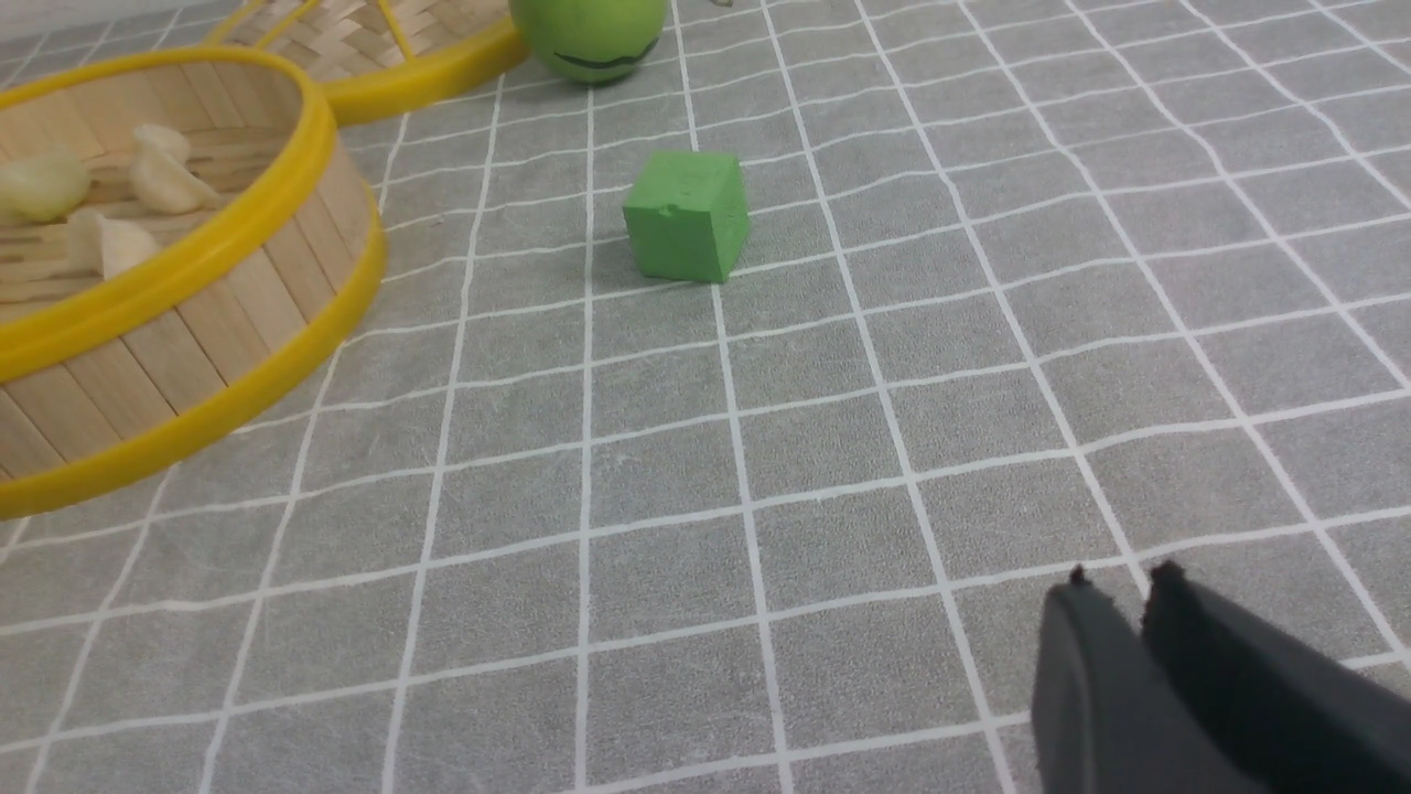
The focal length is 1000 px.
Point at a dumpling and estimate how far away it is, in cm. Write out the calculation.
Pixel: (169, 189)
Endpoints: (140, 201), (182, 164)
Span in the image = sqrt((182 - 140)^2 + (201 - 164)^2) = 56 px
Physical span: about 2.4 cm
Depth = focal length * physical span / span in the image = 1000 * 2.4 / 56 = 42.9 cm
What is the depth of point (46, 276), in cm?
41.6
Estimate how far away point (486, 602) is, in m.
0.289
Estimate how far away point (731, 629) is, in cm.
26.8
